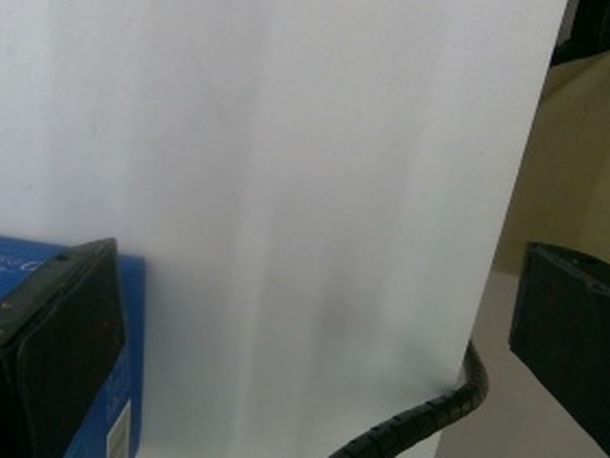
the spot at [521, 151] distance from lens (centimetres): 18.7
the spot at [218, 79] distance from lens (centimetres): 17.6
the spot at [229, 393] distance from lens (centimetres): 21.0
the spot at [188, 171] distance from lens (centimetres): 18.5
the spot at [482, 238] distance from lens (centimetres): 19.4
